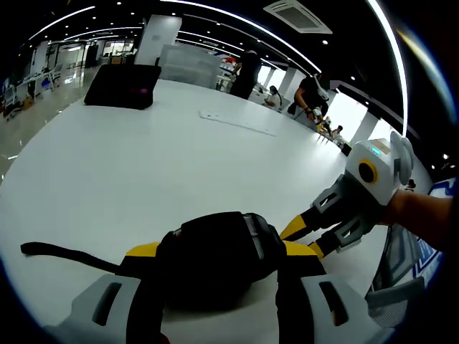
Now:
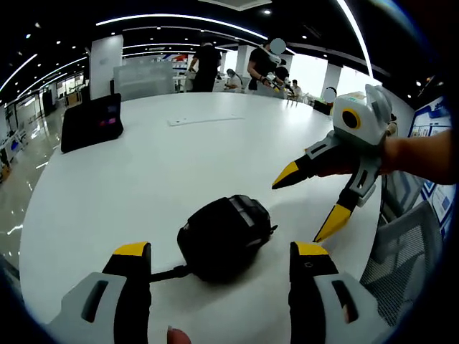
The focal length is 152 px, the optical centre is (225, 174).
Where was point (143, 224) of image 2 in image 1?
[133, 205]
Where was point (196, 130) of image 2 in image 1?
[225, 130]
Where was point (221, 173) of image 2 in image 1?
[236, 182]
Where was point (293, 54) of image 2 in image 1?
[337, 92]
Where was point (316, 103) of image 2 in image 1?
[345, 147]
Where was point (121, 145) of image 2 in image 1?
[145, 118]
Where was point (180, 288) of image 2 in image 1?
hidden
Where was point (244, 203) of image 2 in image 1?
[261, 226]
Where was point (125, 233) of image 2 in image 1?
[111, 206]
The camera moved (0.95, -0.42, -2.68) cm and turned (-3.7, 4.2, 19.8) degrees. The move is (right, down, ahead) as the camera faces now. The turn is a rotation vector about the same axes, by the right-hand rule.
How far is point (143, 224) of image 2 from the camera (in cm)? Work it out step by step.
Match in image 1: (133, 205)
Lens distortion: too large to triangulate
Estimated depth ≈ 17.8 cm
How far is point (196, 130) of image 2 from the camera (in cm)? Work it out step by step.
Match in image 1: (225, 130)
Lens distortion: small
Without the rotation = (225, 130) rotated by (3.7, -4.2, -19.8) degrees = (197, 124)
Shift in y = 124 − 130 = -6 px, too small to triangulate
Estimated depth ≈ 43.9 cm
